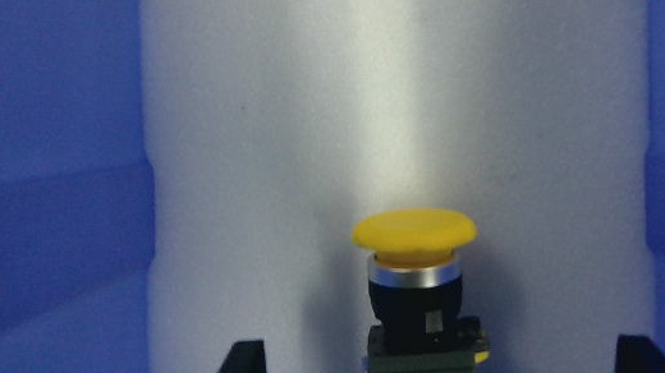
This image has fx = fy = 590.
After a 3 cm push forward along its pointing axis, is the end effector still shy of the yellow-capped button @ [417, 314]?
No
